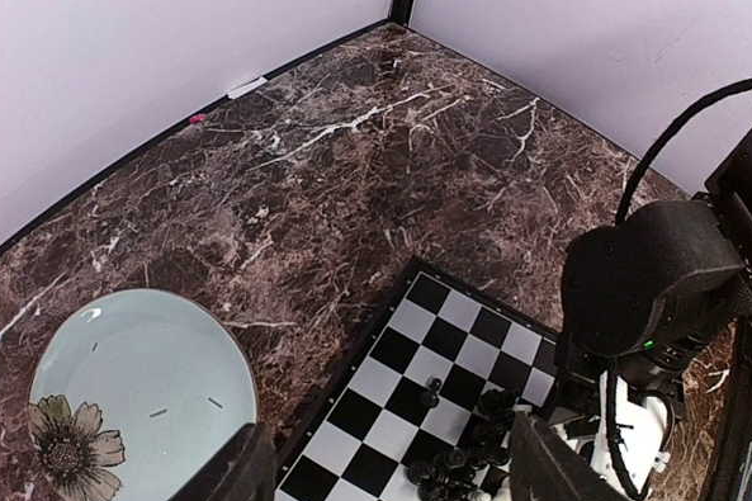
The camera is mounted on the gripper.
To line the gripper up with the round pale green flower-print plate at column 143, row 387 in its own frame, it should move 19.2 cm left and 15.8 cm down.
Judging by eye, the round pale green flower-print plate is 29.1 cm from the camera.
